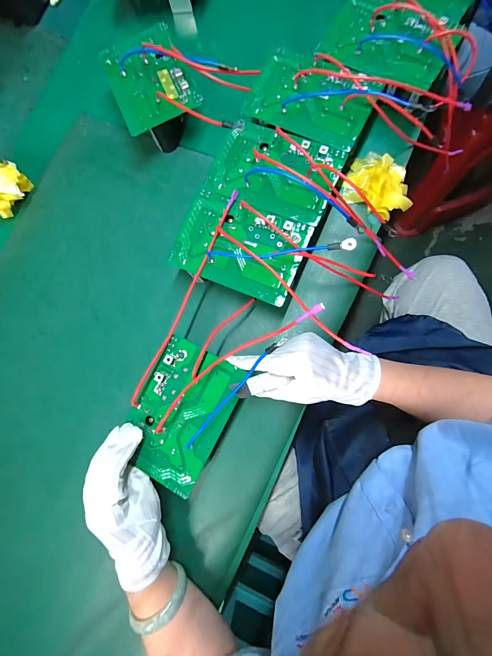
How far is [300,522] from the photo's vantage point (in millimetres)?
459

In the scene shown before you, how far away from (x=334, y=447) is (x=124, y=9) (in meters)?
0.822

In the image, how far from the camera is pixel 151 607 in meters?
0.338

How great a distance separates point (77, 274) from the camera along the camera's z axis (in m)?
0.463

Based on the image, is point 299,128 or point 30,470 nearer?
point 299,128

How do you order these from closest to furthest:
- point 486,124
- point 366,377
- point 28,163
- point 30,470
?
point 366,377 → point 30,470 → point 28,163 → point 486,124

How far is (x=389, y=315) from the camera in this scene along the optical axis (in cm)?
65.9

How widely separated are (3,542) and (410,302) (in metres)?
0.777

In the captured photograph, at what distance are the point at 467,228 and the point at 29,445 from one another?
134.8cm

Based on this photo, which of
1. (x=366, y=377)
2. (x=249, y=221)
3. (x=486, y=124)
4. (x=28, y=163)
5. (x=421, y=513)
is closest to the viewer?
(x=421, y=513)

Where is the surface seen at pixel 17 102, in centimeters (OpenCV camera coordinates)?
(-39.4, -38.8, 52.3)

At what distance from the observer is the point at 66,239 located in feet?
1.547

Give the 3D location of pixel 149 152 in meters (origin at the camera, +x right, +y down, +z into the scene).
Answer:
(-0.152, -0.277, 0.477)

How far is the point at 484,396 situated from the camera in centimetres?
34.6

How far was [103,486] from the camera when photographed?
0.321 m

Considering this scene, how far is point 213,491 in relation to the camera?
0.392m

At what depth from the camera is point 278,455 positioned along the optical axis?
1.280 ft

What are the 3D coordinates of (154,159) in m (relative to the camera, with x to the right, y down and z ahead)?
(-0.143, -0.265, 0.477)

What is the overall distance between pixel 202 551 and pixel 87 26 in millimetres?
847

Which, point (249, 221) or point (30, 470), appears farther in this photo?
point (30, 470)

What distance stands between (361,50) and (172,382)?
0.493 m

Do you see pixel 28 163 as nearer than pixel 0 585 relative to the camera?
No

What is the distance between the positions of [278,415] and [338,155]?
34.1 centimetres
